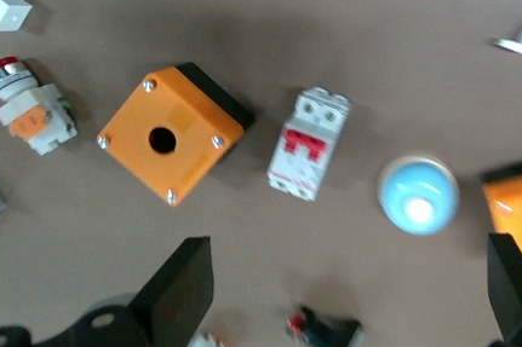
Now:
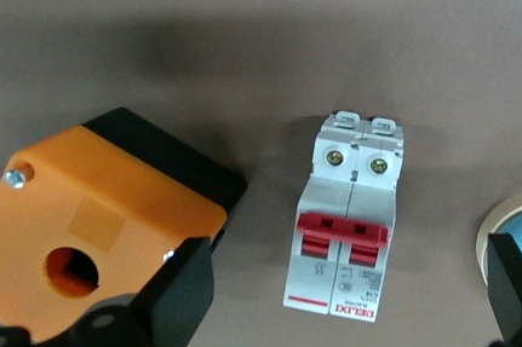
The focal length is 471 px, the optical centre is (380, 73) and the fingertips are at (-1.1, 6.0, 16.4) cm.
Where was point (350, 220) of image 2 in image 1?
[310, 136]
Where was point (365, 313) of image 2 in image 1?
[309, 188]
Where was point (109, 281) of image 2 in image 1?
[181, 148]
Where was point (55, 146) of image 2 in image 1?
[165, 74]
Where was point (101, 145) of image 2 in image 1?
[184, 79]
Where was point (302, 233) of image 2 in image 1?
[283, 137]
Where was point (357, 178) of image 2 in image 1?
[319, 121]
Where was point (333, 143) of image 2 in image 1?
[309, 100]
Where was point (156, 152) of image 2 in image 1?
[210, 90]
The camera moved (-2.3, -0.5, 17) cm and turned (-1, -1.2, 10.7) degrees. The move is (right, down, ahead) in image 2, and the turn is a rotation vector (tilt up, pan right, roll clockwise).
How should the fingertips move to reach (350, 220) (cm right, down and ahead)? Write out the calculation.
Match in image 1: (310, 136)
Lens distortion: small
With the camera's turn undone = (310, 136) rotated by (1, 1.2, -10.7) degrees = (332, 138)
Parallax in y = 138 - 220 = -82 px
Pixels from centre = 138 - 73 = 65 px
Depth = (focal length * move down - pixels from centre * move ahead) / parallax = (471 * (-0.5) - 65 * 17) / (-82) = (-235.5 - 1105) / (-82) = -1340.5 / (-82) = 16.3 cm
Right of the camera = (x - centre x) * depth / focal length = (350 - 380) * 16.3 / 471 = -1.0 cm
Down from the camera = (y - centre y) * depth / focal length = (220 - 73) * 16.3 / 471 = 5.1 cm
Offset = (right, down, depth) - fingertips = (-1.0, 5.1, 16.3) - (-1.1, 6.0, 16.4) = (0.1, -0.9, -0.1) cm
Between the fingers? yes
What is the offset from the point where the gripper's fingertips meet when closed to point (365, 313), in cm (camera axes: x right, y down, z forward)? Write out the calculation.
Match in image 1: (309, 188)
Lens distortion: small
With the camera's turn undone = (309, 188) rotated by (1, 1.2, -10.7) degrees = (341, 189)
Parallax in y = 189 - 313 = -124 px
Pixels from centre = 189 - 73 = 116 px
Depth = (focal length * move down - pixels from centre * move ahead) / parallax = (471 * (-0.5) - 116 * 17) / (-124) = (-235.5 - 1972) / (-124) = -2207.5 / (-124) = 17.8 cm
Right of the camera = (x - centre x) * depth / focal length = (365 - 380) * 17.8 / 471 = -0.6 cm
Down from the camera = (y - centre y) * depth / focal length = (313 - 73) * 17.8 / 471 = 9.1 cm
Offset = (right, down, depth) - fingertips = (-0.6, 9.1, 17.8) - (-1.1, 6.0, 16.4) = (0.5, 3.1, 1.4) cm
Between the fingers? no
